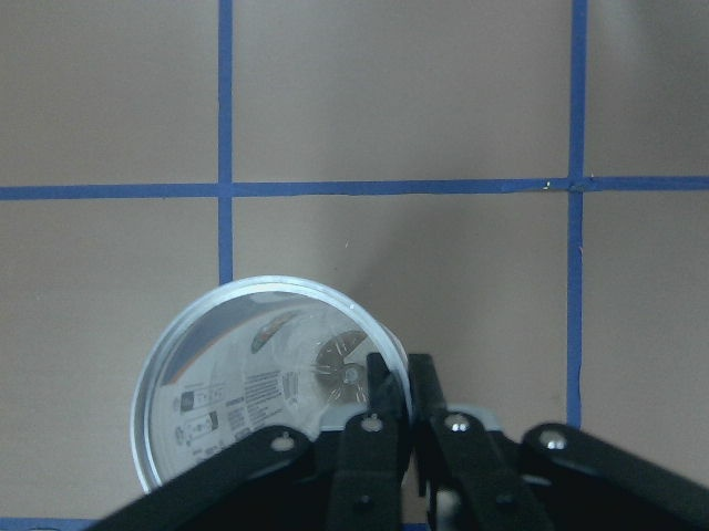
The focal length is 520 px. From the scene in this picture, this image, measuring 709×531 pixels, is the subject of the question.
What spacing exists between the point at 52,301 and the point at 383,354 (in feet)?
1.031

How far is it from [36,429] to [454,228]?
327 millimetres

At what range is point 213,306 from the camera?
0.178 metres

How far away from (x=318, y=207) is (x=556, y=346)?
0.617 ft

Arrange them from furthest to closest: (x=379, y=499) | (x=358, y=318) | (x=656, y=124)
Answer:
(x=656, y=124), (x=358, y=318), (x=379, y=499)

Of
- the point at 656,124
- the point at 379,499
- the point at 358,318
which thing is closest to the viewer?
the point at 379,499

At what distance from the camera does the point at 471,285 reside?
0.353 m

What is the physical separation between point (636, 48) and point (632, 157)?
0.075 metres

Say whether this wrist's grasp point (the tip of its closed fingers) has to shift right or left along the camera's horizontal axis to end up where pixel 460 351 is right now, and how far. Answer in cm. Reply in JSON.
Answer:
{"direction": "right", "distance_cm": 5.4}

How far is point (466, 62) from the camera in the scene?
0.354m

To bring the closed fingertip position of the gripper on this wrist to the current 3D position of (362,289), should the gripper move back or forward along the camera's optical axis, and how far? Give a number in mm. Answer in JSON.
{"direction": "forward", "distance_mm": 197}

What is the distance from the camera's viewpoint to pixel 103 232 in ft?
1.196

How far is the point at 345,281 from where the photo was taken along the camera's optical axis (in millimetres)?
357

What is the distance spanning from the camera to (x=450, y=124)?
0.355 m

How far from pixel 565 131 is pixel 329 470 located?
0.317m

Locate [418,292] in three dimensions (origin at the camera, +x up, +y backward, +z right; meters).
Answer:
(-0.020, -0.355, 0.037)

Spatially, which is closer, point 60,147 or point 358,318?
point 358,318

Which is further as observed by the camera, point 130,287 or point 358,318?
point 130,287

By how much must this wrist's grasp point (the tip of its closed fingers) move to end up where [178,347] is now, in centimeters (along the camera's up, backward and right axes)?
(1.0, -1.9, -7.5)

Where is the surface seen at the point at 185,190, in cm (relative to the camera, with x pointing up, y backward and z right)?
(5.1, -36.2, -12.4)

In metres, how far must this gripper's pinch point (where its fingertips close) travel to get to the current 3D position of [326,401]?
0.078

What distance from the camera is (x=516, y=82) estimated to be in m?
0.353

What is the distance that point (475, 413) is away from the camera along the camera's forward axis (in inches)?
4.82

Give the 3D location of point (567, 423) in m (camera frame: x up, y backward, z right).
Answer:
(-0.110, -0.356, 0.140)

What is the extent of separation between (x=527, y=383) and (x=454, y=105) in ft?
0.643

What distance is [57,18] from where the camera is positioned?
0.367 meters
